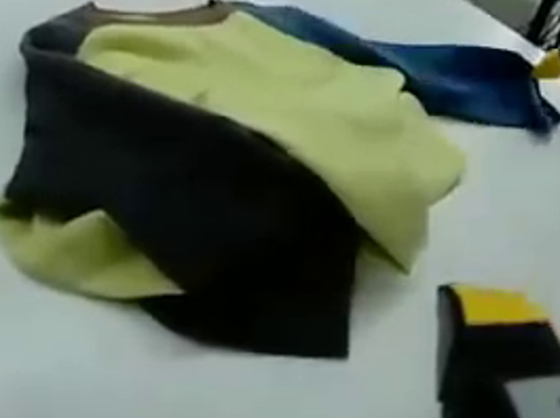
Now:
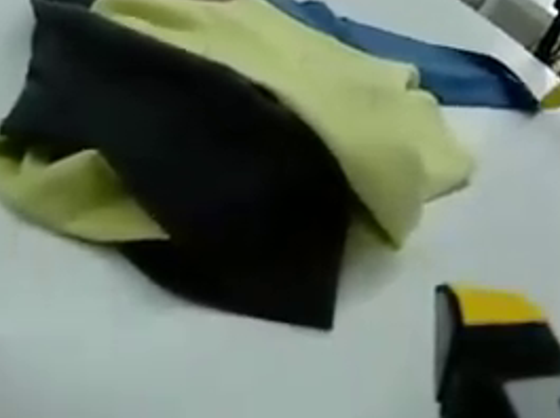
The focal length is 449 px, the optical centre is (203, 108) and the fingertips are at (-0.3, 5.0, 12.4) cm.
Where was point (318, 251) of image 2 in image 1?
[329, 284]
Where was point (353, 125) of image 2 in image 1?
[346, 144]
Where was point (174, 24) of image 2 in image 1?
[165, 56]
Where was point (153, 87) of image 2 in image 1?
[152, 140]
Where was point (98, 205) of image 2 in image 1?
[110, 263]
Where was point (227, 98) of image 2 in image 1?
[221, 138]
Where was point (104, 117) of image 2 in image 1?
[105, 170]
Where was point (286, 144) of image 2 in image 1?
[283, 173]
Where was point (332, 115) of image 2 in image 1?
[325, 136]
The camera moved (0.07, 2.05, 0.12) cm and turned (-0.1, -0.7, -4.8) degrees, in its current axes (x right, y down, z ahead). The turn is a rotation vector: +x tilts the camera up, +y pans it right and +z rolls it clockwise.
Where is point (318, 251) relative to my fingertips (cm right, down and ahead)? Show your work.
In image 1: (329, 284)
Lens distortion: too large to triangulate
Estimated depth ~ 17.9 cm
Right of the camera ~ 4.9 cm
Down from the camera ~ 6.1 cm
Offset = (right, down, depth) - fingertips = (4.9, 6.1, 17.9) - (-0.3, 5.0, 12.4) = (5.2, 1.1, 5.5) cm
Would closing now pinch that exact spot? no
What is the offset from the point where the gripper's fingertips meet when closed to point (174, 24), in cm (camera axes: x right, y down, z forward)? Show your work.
In image 1: (165, 56)
Lens distortion: small
Corrected for the turn = (165, 56) rotated by (0.1, 0.7, 4.8) degrees = (175, 52)
Parallax in y = 52 - 24 = 28 px
Pixels from centre = 52 - 108 = -56 px
Depth = (focal length * move down - pixels from centre * move ahead) / parallax = (449 * 2.05 - (-56) * 0.12) / 28 = (920.45 - (-6.72)) / 28 = 927.17 / 28 = 33.1 cm
Right of the camera = (x - centre x) * depth / focal length = (174 - 203) * 33.1 / 449 = -2.1 cm
Down from the camera = (y - centre y) * depth / focal length = (24 - 108) * 33.1 / 449 = -6.2 cm
Offset = (right, down, depth) - fingertips = (-2.1, -6.2, 33.1) - (-0.3, 5.0, 12.4) = (-1.8, -11.2, 20.7) cm
Would closing now pinch that exact spot? no
